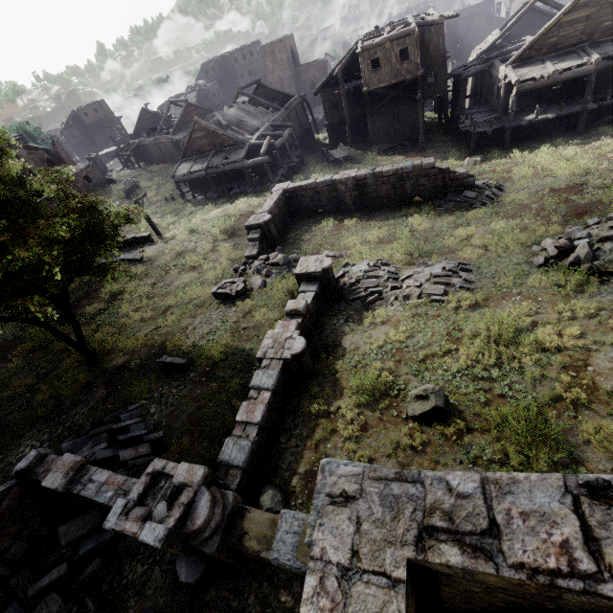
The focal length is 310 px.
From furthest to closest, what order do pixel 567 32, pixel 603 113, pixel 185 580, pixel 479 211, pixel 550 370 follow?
pixel 603 113 → pixel 567 32 → pixel 479 211 → pixel 550 370 → pixel 185 580

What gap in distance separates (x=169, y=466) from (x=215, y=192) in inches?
1174

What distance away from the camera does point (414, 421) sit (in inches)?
320

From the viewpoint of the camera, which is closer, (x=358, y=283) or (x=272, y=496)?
(x=272, y=496)

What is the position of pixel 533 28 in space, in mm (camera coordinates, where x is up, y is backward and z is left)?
(27972, -30812, -22869)

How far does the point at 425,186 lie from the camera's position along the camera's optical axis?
19453 millimetres

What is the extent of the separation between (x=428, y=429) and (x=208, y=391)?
7776 millimetres

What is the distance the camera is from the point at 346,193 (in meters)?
20.7

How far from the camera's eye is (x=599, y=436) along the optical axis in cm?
642

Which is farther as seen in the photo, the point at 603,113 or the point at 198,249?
the point at 603,113

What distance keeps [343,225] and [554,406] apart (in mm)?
15468

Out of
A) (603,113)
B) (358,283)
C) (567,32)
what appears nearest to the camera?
(358,283)

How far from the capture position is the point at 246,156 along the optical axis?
3008cm

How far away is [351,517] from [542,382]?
7.69 m

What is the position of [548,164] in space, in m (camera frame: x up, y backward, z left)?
(8.98, -19.34, -15.26)

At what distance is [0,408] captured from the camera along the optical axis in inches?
528

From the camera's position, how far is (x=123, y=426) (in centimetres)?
1047

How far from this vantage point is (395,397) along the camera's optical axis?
9055 mm

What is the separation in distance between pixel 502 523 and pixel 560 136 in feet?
96.8

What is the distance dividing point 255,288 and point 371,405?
9.22 metres

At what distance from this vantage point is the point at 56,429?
11.3 m

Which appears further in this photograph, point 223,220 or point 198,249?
point 223,220

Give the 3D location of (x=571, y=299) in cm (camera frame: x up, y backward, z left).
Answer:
(23, -968, -836)
